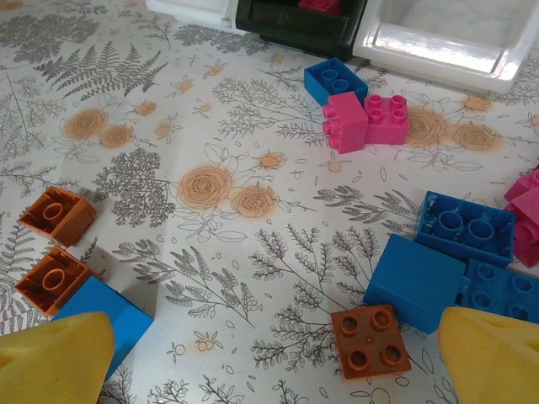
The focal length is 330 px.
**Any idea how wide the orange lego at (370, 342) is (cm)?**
3.2 cm.

